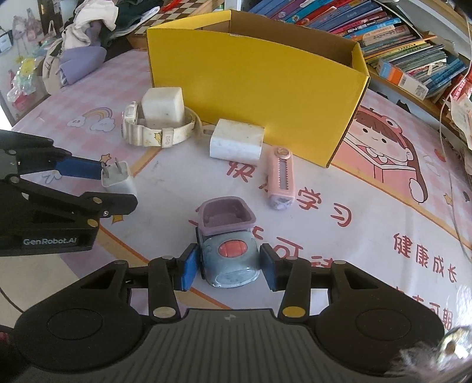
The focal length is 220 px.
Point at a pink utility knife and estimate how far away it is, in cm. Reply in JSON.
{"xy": [280, 186], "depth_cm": 19.4}
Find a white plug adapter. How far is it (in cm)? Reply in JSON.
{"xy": [117, 178], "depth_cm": 17.3}
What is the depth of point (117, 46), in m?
0.43
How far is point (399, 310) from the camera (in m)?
0.04
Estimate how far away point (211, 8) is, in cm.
44.6
